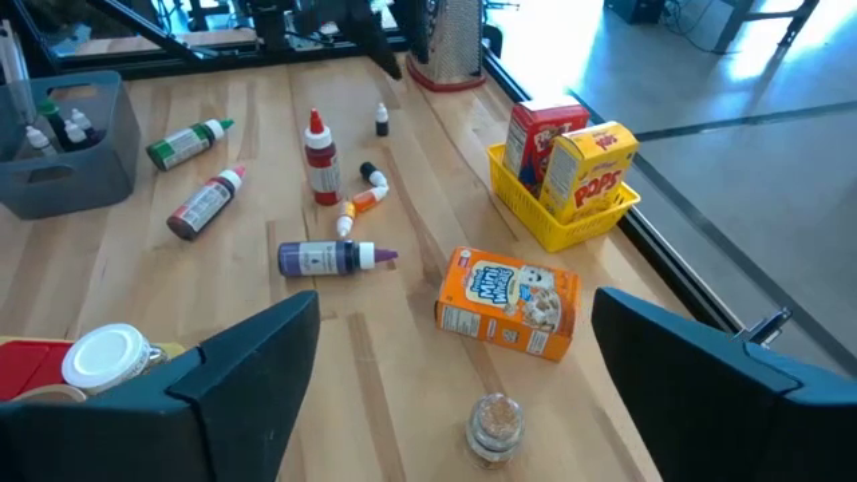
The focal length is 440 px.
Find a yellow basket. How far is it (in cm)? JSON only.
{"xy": [557, 234], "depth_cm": 46.0}
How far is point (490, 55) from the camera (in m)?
0.795
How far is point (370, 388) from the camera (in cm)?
37.6
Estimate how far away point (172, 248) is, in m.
0.479
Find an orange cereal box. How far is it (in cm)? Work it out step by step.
Pixel: (510, 299)
Edge pixels: (442, 286), (573, 319)
Size in the image = √((573 - 442)² + (319 - 286)²) = 135 px
Actual size ≈ 11.9 cm
Depth = focal length × actual size / size in the image = 440 × 11.9 / 135 = 38.8 cm
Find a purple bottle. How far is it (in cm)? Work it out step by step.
Pixel: (311, 259)
Edge pixels: (278, 259), (396, 254)
Size in the image = √((396 - 278)² + (259 - 254)²) = 118 px
Actual size ≈ 11.8 cm
Depth = focal length × actual size / size in the image = 440 × 11.8 / 118 = 44.0 cm
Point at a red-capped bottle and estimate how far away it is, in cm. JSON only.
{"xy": [319, 146], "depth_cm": 47.4}
